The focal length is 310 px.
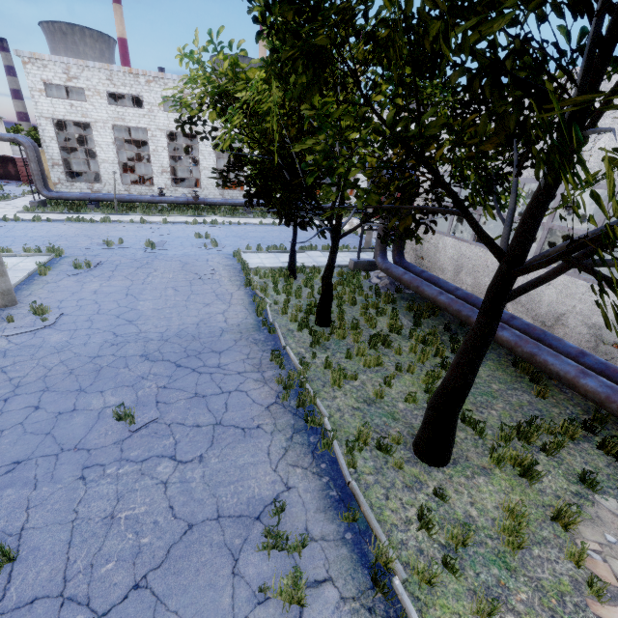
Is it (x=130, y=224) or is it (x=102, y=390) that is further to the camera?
(x=130, y=224)

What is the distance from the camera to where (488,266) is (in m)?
11.5

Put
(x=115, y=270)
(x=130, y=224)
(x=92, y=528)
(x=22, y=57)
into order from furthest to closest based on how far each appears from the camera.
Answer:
(x=22, y=57) → (x=130, y=224) → (x=115, y=270) → (x=92, y=528)

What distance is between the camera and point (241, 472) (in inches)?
218

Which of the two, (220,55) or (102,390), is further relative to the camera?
(102,390)

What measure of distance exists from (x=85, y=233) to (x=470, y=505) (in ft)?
77.7

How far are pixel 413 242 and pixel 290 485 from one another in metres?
13.0

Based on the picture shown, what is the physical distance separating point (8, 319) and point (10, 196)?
28.5 m

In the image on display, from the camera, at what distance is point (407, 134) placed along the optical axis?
3.97 metres

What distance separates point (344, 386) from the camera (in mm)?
7906

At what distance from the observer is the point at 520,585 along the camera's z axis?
14.1 ft

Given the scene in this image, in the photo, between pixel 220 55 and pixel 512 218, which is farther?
pixel 220 55

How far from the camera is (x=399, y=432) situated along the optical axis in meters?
6.25

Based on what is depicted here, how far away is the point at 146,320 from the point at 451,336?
10.1 metres

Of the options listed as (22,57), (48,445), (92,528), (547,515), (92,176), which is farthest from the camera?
(92,176)

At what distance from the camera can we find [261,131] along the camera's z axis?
7305mm

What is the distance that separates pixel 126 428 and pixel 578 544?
812cm

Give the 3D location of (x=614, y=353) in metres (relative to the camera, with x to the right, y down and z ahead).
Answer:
(8.01, 1.18, 8.09)

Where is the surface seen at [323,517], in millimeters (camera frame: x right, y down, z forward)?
(239, 3328, 4941)

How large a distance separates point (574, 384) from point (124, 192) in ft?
119

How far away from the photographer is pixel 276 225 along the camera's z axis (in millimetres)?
26812

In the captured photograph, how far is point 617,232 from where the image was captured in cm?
187

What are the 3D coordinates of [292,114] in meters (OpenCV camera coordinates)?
(-0.38, -4.42, 7.02)
